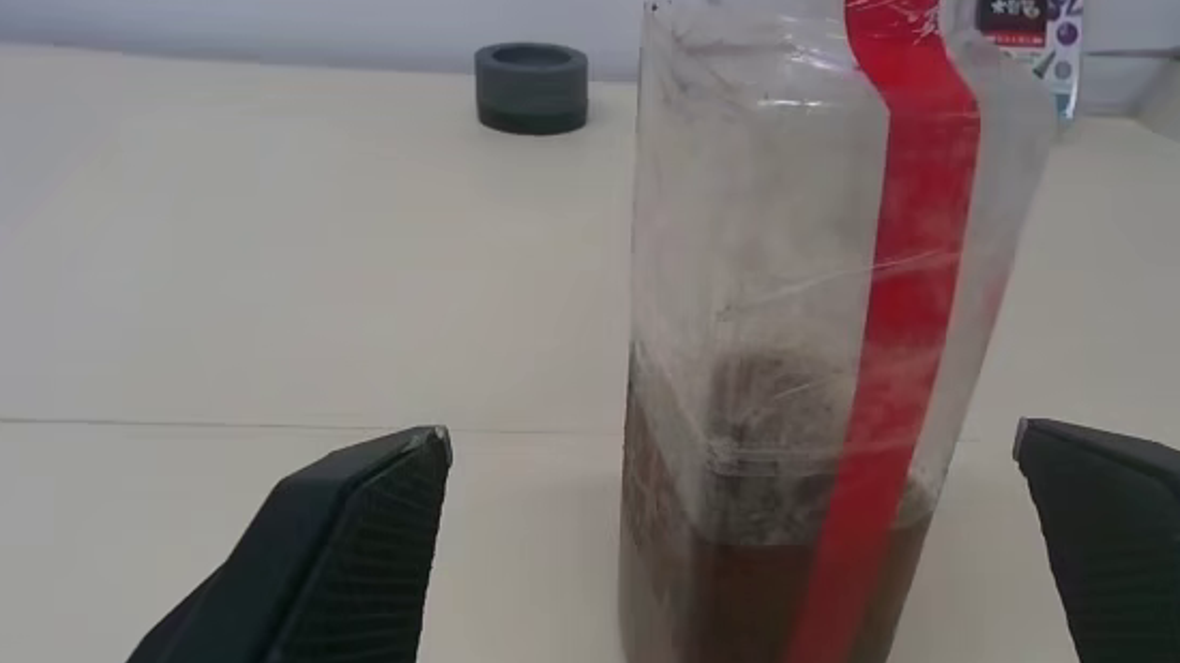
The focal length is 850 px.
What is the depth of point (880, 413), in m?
0.122
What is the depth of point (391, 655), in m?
0.079
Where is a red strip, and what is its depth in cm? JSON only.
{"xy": [893, 18], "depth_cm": 10.3}
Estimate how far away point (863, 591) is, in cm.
14.1
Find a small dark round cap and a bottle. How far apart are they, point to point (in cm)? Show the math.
Small dark round cap: at (531, 84), depth ≈ 47.5 cm
Bottle: at (846, 149), depth ≈ 10.0 cm
Difference across the image ≈ 17.2 cm
Depth difference = 47.5 - 10.0 = 37.5 cm
Distance = sqrt(difference across the image^2 + depth difference^2) = sqrt(17.2^2 + 37.5^2) = 41.3 cm
